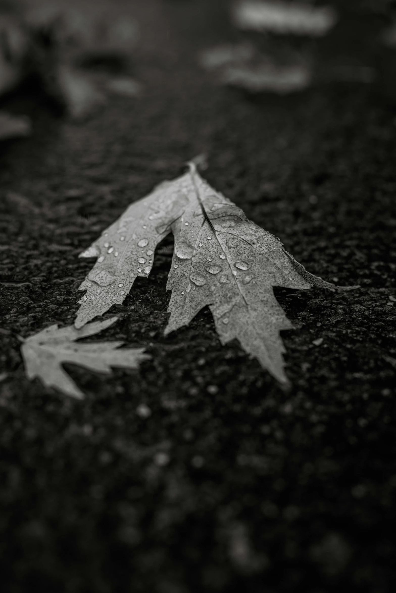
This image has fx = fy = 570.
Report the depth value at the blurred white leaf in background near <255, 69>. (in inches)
15.9
